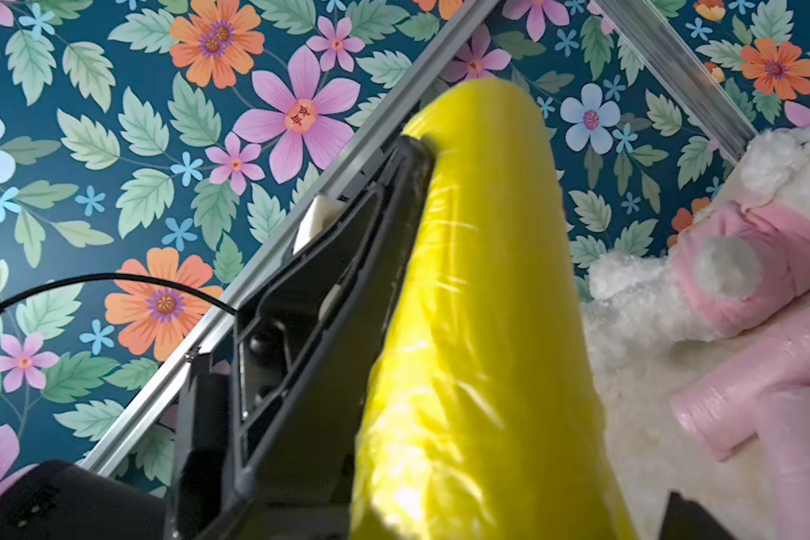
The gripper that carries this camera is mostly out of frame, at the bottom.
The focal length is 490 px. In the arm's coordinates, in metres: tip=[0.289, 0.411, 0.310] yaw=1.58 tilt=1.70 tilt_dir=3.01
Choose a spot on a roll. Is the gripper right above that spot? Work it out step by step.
Roll: at (484, 389)
Where the gripper would land: (453, 528)
Error right in the picture ≈ 0.026 m
Error up in the picture ≈ -0.004 m
Picture right, in the arm's axes = (cos(yaw), sin(yaw)) = (cos(1.58), sin(1.58)) = (-0.009, 1.000)
Picture up, in the arm's axes = (-sin(yaw), cos(yaw)) = (-1.000, -0.009)
Move = error right · picture right + error up · picture up = 0.026 · (-0.009, 1.000) + (-0.004) · (-1.000, -0.009) = (0.004, 0.026) m
Target = tip + move = (0.289, 0.411) + (0.004, 0.026) = (0.293, 0.437) m
Length of the move = √(0.004² + 0.026²) = 0.026 m
Lined up (within 0.02 m)? 0.026 ≥ 0.02, so no
